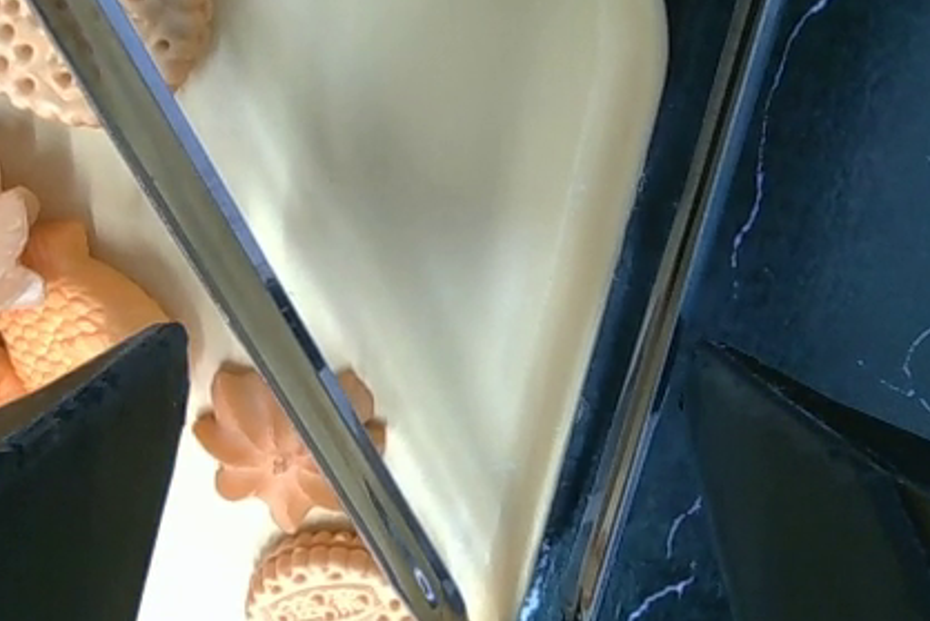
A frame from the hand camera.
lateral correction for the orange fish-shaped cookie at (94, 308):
Left
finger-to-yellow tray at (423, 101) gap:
45 mm
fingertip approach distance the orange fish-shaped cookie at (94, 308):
17 mm
